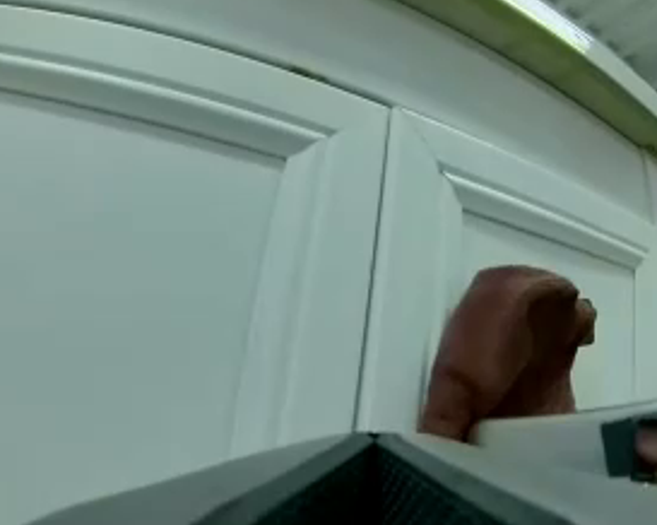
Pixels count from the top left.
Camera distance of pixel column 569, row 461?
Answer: 11.0 cm
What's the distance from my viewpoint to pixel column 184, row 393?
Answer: 14.2 cm
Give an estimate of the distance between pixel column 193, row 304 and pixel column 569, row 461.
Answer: 16.3 cm
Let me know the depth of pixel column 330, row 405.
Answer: 15.5 cm
